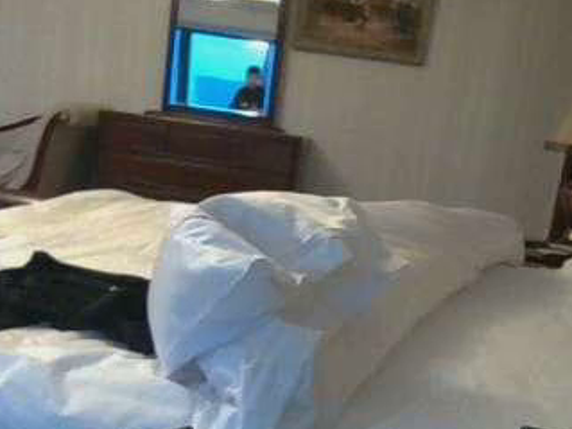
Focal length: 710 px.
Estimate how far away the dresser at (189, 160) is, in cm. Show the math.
Physical size ≈ 112.2 cm
Edges: (96, 150), (298, 172)
Size in the image = √((298 − 96)² + (172 − 150)²) = 203 px
Depth = focal length × physical size ÷ size in the image = 710 × 112.2 ÷ 203 = 392.4 cm
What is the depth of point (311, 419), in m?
0.86
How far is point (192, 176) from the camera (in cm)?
390.8
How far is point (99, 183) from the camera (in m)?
3.95
